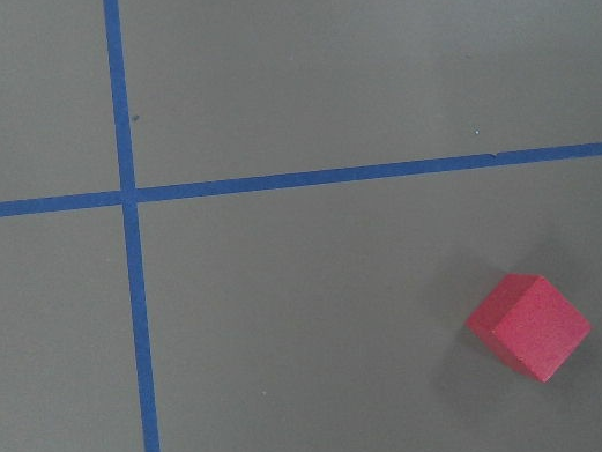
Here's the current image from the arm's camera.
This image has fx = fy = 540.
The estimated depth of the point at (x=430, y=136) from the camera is 0.397 m.
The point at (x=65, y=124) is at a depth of 0.377 m.
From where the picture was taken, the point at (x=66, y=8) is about 0.380 m away.
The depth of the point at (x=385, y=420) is 0.386 m.
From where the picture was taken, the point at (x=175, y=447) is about 0.375 m away.
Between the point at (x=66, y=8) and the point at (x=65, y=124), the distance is 0.083 m.
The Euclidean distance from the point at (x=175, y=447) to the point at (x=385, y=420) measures 0.148 m.
